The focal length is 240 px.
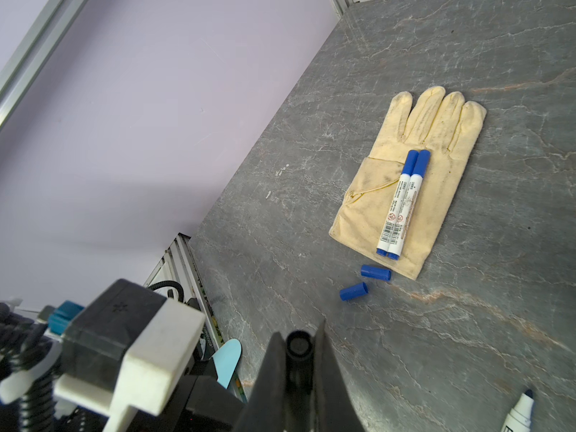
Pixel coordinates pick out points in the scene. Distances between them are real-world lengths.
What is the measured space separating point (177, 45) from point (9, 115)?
0.298 meters

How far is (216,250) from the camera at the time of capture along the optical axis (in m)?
0.543

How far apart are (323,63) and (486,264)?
0.512 meters

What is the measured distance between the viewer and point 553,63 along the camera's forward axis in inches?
10.24

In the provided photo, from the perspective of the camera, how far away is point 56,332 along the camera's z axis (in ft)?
0.368

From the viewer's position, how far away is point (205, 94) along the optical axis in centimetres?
55.2

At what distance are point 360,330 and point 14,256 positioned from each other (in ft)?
2.259

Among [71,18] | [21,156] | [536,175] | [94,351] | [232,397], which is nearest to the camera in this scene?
[94,351]

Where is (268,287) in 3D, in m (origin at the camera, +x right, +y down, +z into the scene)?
(-0.032, 0.111, 0.408)

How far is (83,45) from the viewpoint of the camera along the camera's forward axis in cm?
42.8

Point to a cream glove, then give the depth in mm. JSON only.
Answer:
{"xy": [433, 123], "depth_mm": 317}

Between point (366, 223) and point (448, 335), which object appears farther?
point (366, 223)

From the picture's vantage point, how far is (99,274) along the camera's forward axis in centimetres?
62.6

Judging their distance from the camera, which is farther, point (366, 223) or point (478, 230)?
point (366, 223)

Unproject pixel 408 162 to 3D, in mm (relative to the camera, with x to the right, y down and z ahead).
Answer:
(158, -65, 309)

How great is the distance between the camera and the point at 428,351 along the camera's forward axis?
0.793 feet

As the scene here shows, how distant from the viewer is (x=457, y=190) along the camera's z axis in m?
0.278

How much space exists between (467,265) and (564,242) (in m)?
0.076
